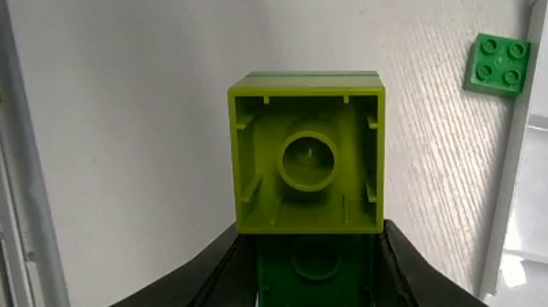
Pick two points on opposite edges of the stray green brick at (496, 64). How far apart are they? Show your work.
Real size ≈ 3.4 cm
Opposite edges: (491, 94), (502, 38)
Apparent size = √((502 − 491)² + (94 − 38)²) = 57 px
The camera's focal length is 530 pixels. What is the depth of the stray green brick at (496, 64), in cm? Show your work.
Distance from the camera = focal length × real size ÷ apparent size = 530 × 3.4 ÷ 57 = 31.6 cm
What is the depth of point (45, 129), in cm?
35.3
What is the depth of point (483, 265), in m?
0.33
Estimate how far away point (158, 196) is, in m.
0.34
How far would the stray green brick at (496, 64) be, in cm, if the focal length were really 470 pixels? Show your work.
Distance from the camera = focal length × real size ÷ apparent size = 470 × 3.4 ÷ 57 = 28.0 cm
